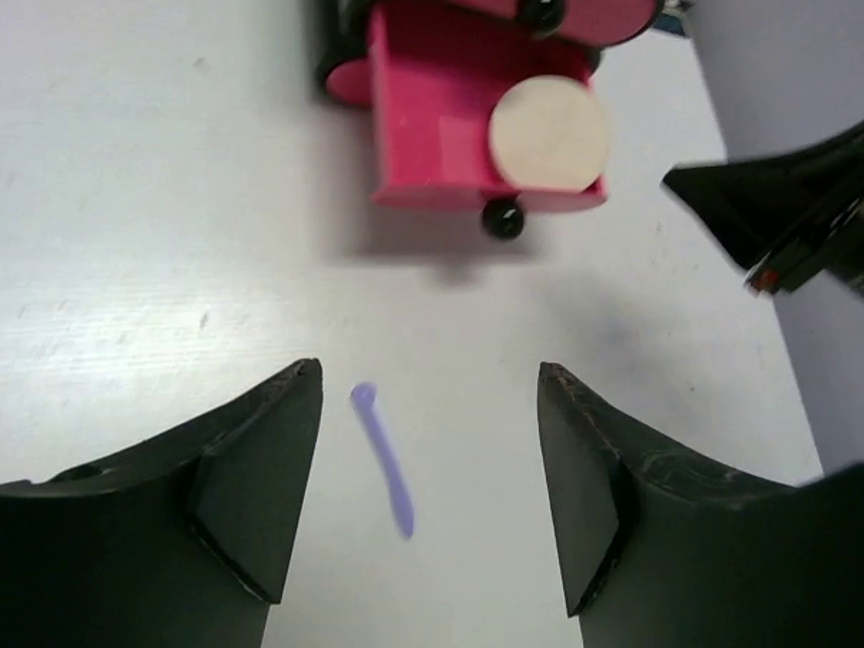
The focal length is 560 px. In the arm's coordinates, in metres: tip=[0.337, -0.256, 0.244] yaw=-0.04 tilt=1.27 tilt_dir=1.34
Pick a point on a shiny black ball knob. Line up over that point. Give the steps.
Shiny black ball knob: pixel (539, 9)
Going straight down, the gripper lands at: (244, 445)
Error right in the image: about 0.102 m
Error up in the image: about 0.236 m
Image right, in the arm's axes = (cos(yaw), sin(yaw)) = (cos(-0.04), sin(-0.04)) = (0.999, -0.040)
Image up, in the arm's axes = (-sin(yaw), cos(yaw)) = (0.040, 0.999)
Move = error right * image right + error up * image up = 0.102 * (0.999, -0.040) + 0.236 * (0.040, 0.999) = (0.111, 0.232) m
Goal = tip + move = (0.337, -0.256) + (0.111, 0.232) = (0.448, -0.024) m
Distance to move = sqrt(0.111^2 + 0.232^2) = 0.257 m
Lined up already (within 0.02 m)? 0.257 >= 0.02, so no
